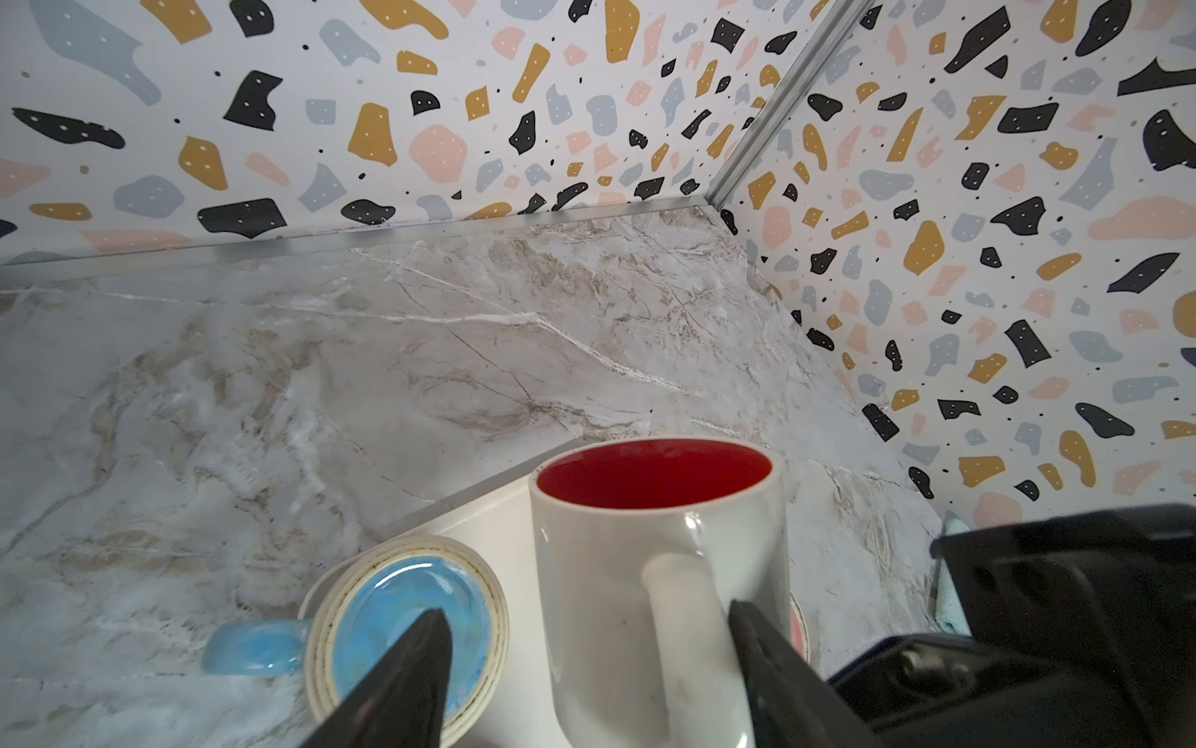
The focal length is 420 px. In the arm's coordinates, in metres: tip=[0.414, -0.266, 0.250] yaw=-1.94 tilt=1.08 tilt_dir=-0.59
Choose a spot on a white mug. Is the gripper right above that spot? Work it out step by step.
White mug: at (652, 537)
Where the gripper would land: (546, 637)
Error right in the picture ≈ 0.013 m
Error up in the picture ≈ 0.019 m
Picture right, in the arm's axes = (cos(yaw), sin(yaw)) = (cos(-1.94), sin(-1.94)) = (-0.361, -0.933)
Picture up, in the arm's axes = (-sin(yaw), cos(yaw)) = (0.933, -0.361)
Move = error right × picture right + error up × picture up = 0.013 × (-0.361, -0.933) + 0.019 × (0.933, -0.361) = (0.013, -0.019) m
Target = tip + move = (0.414, -0.266) + (0.013, -0.019) = (0.427, -0.285) m
Length of the move = √(0.013² + (-0.019)²) = 0.023 m
Lined up (within 0.02 m)? 0.023 ≥ 0.02, so no
